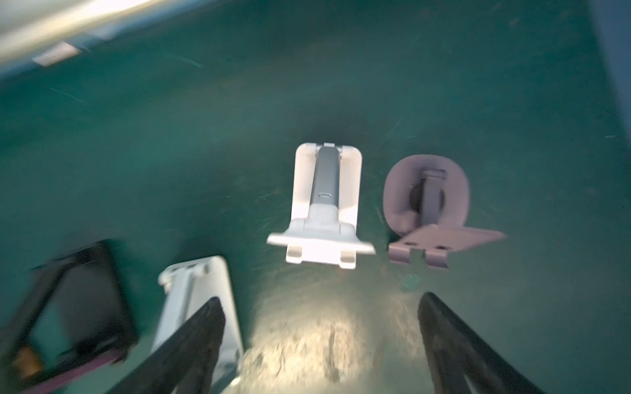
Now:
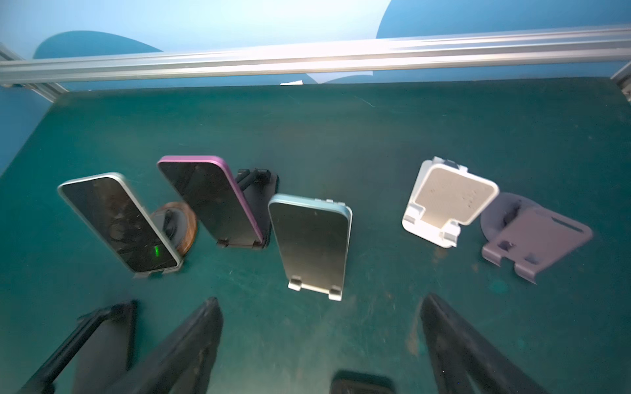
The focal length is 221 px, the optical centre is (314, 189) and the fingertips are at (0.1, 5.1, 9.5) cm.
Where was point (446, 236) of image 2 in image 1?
[343, 259]
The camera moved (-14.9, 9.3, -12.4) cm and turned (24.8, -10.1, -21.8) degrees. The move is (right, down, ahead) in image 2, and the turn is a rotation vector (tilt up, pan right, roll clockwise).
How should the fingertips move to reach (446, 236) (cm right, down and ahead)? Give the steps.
Same point in image 1: (343, 259)
Lens distortion: small
Corrected for the turn = (343, 259) rotated by (-24.8, 10.1, 21.8) degrees = (338, 411)
Shift in y = 411 - 236 = 175 px
Pixels from centre = 411 - 189 = 222 px
Depth = (focal length * move down - pixels from centre * move ahead) / shift = (221 * 9.3 - 222 * (-12.4)) / 175 = (2055.3 - (-2752.8)) / 175 = 4808.1 / 175 = 27.5 cm
Right of the camera ≈ 16.3 cm
Down from the camera ≈ 5.5 cm
Offset = (right, down, depth) - fingertips = (16.3, 5.5, 27.5) - (0.1, 5.1, 9.5) = (16.2, 0.4, 18.0) cm
Between the fingers? no
